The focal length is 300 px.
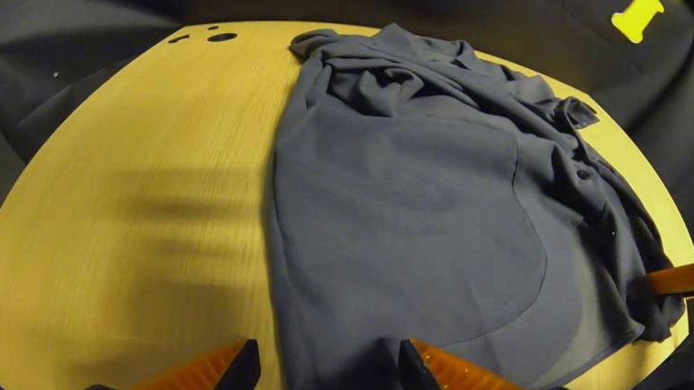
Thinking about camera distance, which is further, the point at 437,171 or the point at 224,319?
the point at 437,171

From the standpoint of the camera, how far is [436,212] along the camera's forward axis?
0.204 meters

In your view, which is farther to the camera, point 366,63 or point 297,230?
point 366,63

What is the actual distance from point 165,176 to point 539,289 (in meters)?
0.306

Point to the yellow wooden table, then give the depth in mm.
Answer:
[131,204], 185 mm

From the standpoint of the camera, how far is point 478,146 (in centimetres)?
22.4

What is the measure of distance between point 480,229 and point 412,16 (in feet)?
1.761

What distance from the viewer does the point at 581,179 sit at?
20.0 centimetres

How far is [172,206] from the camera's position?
19.1 cm

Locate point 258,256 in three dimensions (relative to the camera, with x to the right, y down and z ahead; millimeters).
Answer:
(-55, 43, 174)

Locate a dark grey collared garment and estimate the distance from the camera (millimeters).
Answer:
(416, 204), 207 millimeters

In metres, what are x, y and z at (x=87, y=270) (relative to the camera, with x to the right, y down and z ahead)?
(-0.186, 0.056, 0.142)

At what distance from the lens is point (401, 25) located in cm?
52.0

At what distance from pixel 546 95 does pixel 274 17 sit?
0.548m

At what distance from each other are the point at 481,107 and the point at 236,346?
0.323 metres

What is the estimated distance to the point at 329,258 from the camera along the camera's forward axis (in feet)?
0.569

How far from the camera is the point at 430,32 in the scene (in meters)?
0.531

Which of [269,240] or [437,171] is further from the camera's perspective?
[437,171]

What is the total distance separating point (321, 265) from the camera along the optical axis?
170 millimetres
